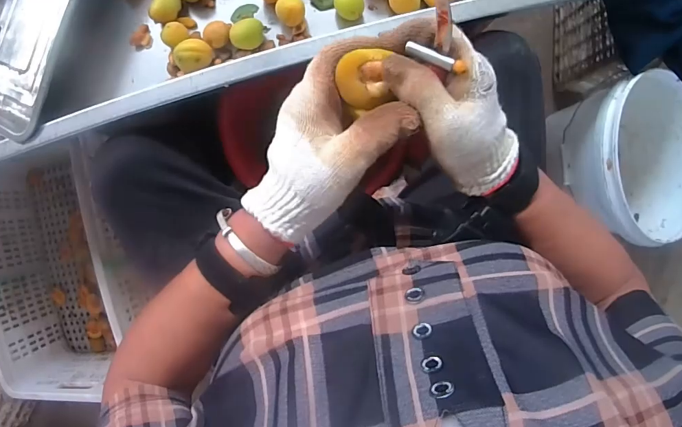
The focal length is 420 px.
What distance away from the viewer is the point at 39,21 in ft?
1.435

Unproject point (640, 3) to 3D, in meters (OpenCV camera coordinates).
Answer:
(0.514, -0.300, 0.496)

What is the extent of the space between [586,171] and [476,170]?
0.504m

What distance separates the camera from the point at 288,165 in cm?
28.2

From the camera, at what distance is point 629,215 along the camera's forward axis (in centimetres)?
57.3

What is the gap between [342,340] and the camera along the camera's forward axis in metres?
0.248

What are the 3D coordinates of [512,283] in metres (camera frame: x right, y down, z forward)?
(0.111, 0.048, 0.254)

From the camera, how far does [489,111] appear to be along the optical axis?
268 mm

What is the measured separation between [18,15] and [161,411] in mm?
583

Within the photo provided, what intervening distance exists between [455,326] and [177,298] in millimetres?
195

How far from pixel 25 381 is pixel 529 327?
91.7 centimetres

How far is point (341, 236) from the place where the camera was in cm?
37.9

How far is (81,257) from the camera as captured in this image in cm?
85.2

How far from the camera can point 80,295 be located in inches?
33.31

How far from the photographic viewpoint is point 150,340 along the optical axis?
289mm

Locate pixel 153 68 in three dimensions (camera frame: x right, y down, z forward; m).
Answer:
(-0.240, -0.184, 0.479)
